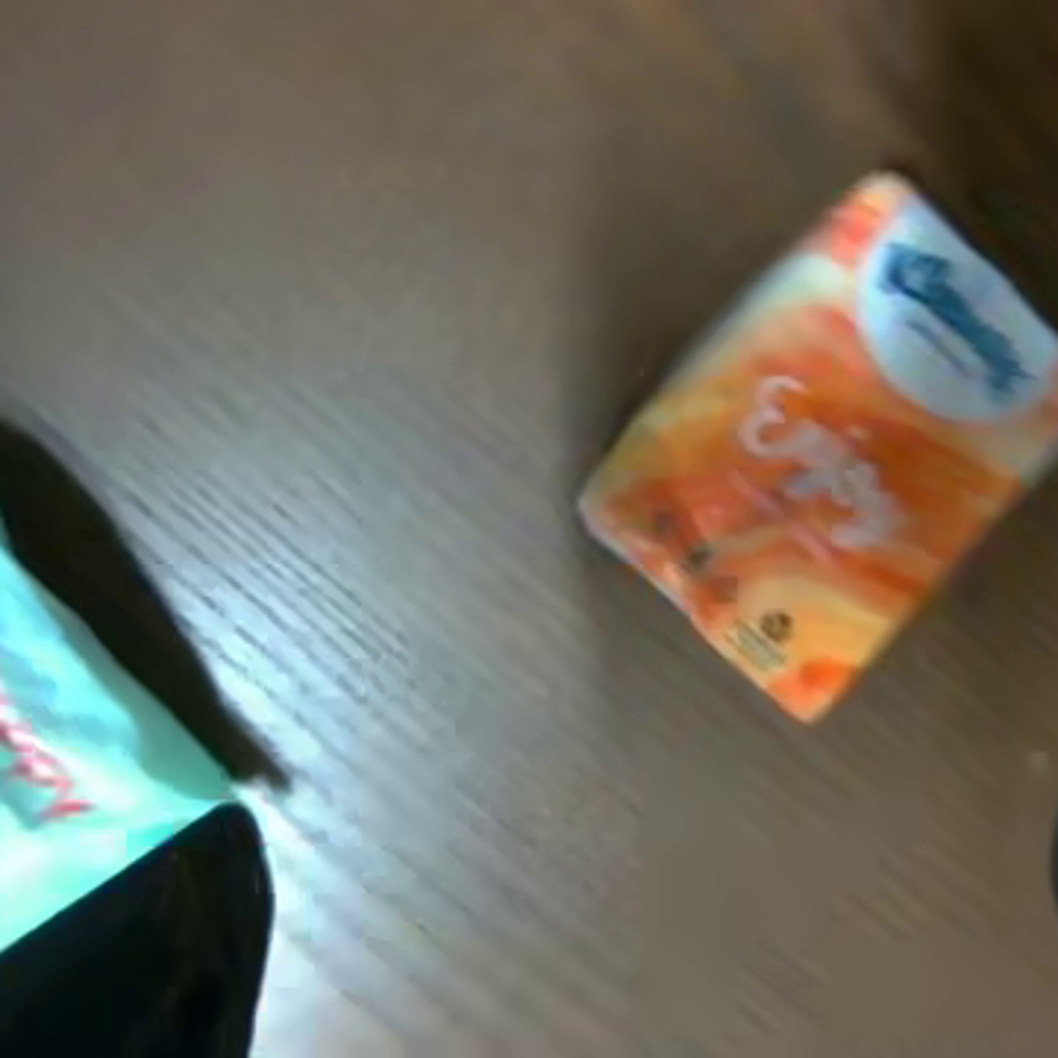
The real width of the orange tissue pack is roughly 0.072 meters.
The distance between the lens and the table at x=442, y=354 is 0.167 meters.
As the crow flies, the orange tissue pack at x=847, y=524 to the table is 0.076 meters.
